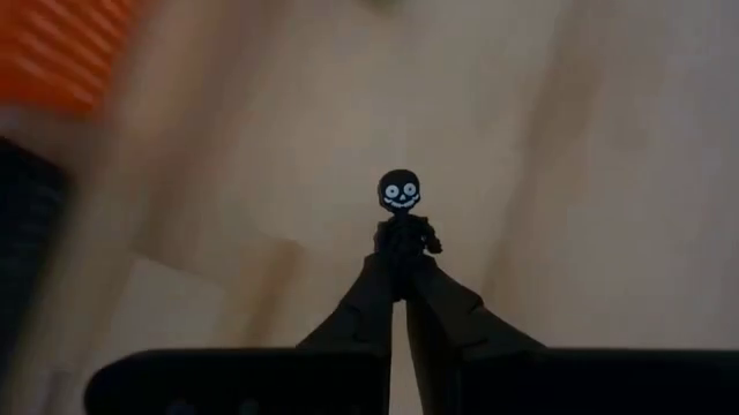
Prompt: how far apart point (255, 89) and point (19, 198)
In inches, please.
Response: ~3.8 inches.

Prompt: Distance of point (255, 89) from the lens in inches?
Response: ~6.0 inches.

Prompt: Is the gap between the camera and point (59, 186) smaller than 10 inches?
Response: Yes.

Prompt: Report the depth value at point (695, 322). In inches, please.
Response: ~5.6 inches.

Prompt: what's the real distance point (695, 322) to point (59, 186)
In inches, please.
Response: ~9.9 inches.

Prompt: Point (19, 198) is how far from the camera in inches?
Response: ~5.4 inches.

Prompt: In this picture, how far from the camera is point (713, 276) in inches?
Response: ~5.6 inches.

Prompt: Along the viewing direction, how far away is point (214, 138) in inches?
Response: ~6.0 inches.

